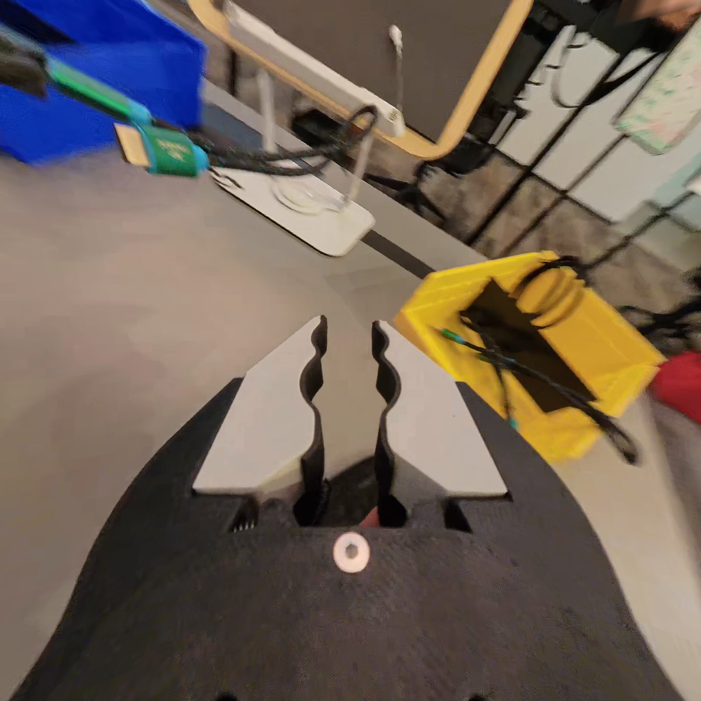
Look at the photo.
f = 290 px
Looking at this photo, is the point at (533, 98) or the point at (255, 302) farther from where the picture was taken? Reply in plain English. Between the point at (533, 98) and the point at (255, 302), the greater distance from the camera belongs to the point at (533, 98).
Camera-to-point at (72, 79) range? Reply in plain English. The distance between the lens and the point at (72, 79) is 4.8 in.
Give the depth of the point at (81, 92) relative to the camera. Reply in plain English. The distance from the camera to the point at (81, 92) is 5.0 in.
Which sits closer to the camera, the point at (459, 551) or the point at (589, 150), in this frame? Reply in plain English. Between the point at (459, 551) and the point at (589, 150), the one that comes first in depth is the point at (459, 551).
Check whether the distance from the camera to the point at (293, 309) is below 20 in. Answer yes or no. yes
